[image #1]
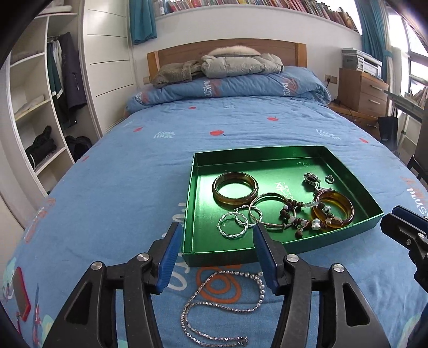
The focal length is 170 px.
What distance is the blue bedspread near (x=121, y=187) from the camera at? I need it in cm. 32.0
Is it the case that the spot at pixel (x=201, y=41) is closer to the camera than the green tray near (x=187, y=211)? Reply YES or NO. NO
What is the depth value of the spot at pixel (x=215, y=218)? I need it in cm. 23.6
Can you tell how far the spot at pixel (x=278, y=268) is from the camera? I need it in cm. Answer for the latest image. 6.7
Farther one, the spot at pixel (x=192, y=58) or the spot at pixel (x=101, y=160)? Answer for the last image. spot at pixel (x=192, y=58)
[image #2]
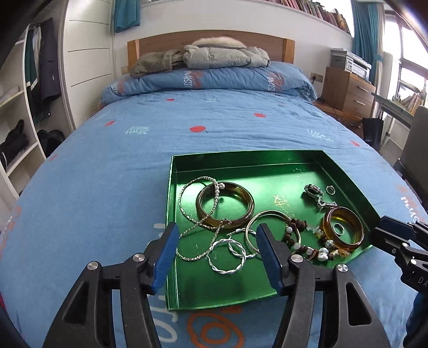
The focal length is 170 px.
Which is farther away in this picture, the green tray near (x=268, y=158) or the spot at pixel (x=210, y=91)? spot at pixel (x=210, y=91)
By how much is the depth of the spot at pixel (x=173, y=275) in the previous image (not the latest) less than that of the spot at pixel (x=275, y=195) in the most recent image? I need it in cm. 6.9
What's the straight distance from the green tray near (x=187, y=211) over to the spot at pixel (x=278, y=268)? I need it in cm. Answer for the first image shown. 15.8
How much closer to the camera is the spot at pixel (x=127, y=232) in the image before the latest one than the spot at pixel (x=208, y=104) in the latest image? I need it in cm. 40.0
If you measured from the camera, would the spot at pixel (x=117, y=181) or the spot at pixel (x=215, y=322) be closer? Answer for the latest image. spot at pixel (x=215, y=322)
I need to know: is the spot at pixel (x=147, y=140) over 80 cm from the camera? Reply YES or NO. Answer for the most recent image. NO
